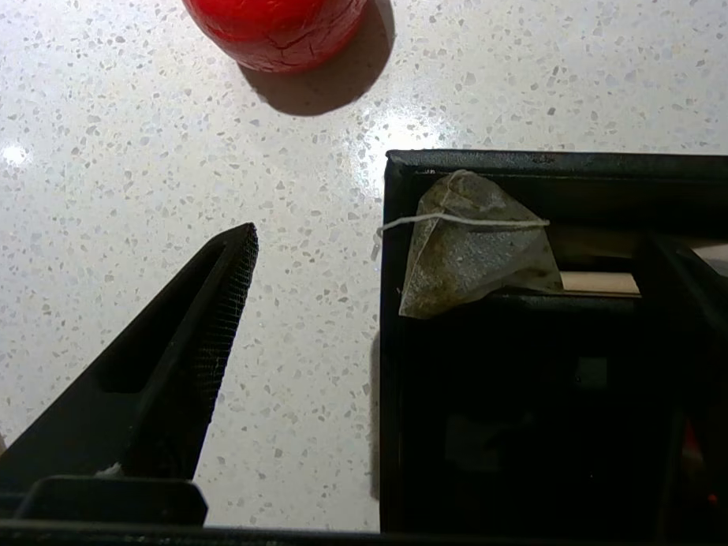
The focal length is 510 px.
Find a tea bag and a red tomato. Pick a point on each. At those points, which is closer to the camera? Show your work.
Tea bag: at (479, 255), depth ≈ 13.0 cm
Red tomato: at (280, 22), depth ≈ 17.9 cm
Depths: 13.0 < 17.9
Answer: tea bag
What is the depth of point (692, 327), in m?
0.096
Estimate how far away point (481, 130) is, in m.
0.224
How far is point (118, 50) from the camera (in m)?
0.241
